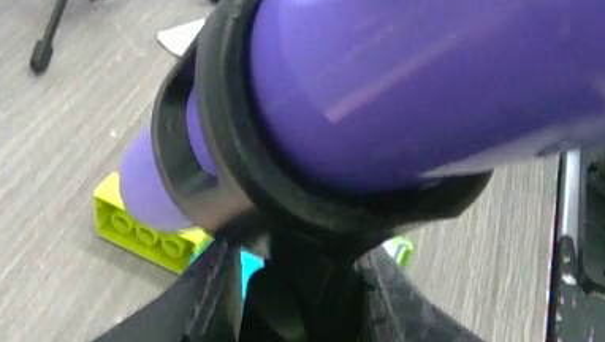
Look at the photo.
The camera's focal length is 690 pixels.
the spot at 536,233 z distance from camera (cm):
44.0
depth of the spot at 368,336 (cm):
9.7
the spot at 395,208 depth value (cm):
9.3
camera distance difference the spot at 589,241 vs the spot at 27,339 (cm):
9.7
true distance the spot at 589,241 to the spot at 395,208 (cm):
37.6
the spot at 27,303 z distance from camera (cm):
34.5
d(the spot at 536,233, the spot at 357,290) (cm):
35.6
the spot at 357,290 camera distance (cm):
11.4
